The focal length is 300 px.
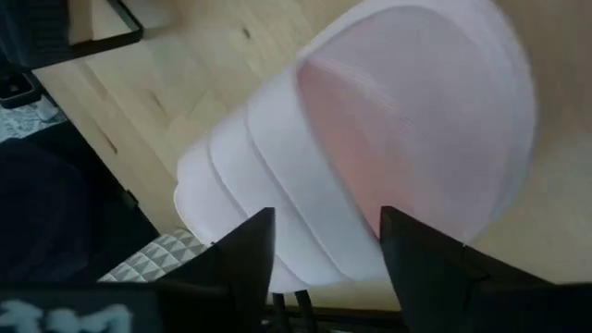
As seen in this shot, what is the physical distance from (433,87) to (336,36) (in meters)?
0.039

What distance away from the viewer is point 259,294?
8.1 cm

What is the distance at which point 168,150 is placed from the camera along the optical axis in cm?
28.5

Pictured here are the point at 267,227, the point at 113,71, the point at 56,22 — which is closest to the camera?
the point at 267,227

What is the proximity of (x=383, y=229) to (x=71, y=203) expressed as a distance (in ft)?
2.291

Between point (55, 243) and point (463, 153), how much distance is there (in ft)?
2.355

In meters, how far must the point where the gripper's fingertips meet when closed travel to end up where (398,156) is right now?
0.037

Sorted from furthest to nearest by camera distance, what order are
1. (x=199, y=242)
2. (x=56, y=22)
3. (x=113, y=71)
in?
1. (x=199, y=242)
2. (x=113, y=71)
3. (x=56, y=22)

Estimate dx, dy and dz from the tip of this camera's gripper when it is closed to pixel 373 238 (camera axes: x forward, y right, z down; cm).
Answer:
(0.0, 1.7, 0.7)

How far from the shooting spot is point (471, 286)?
0.057 m

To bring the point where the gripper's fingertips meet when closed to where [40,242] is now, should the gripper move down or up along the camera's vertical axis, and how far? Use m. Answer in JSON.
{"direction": "down", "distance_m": 0.123}

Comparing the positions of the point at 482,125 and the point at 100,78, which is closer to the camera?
the point at 482,125

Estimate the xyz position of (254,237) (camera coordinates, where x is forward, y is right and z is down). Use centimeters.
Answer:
(7.9, -1.1, 1.8)

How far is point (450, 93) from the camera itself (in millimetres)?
102

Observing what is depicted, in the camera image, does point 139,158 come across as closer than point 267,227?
No

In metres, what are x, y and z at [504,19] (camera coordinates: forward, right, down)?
(0.091, 0.064, -0.046)

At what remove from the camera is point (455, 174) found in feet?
0.367

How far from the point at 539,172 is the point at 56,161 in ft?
2.627

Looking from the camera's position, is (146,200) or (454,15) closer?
(454,15)

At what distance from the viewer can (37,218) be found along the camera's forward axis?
55.9 centimetres

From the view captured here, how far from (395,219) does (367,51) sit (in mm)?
60

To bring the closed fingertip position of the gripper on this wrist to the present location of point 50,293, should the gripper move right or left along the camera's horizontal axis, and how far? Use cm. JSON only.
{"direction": "left", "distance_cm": 3.9}

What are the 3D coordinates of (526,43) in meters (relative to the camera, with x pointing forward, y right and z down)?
(0.093, 0.072, -0.039)

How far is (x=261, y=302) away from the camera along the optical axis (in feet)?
0.277

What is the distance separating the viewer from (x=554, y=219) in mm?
114

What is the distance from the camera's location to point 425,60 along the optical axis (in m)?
0.100

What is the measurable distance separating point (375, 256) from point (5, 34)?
0.198 meters
